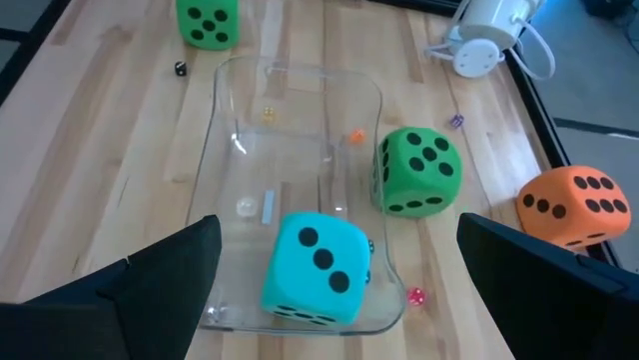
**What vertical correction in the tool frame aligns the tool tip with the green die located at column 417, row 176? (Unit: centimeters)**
Down 5.7 centimeters

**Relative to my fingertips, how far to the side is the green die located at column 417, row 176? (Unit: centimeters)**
Right 9.0 centimeters

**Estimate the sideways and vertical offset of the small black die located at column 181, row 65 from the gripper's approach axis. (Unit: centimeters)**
Left 19.0 centimeters / up 4.7 centimeters

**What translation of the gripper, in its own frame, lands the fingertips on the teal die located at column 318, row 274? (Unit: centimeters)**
Left 1.0 centimeters / down 10.2 centimeters / forward 11.6 centimeters

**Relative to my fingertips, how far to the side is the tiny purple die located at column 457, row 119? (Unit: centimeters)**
Right 20.0 centimeters

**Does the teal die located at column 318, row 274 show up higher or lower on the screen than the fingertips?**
Lower

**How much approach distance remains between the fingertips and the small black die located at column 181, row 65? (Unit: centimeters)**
35.4 centimeters

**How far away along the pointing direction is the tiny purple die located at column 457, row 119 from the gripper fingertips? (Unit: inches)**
15.5 inches

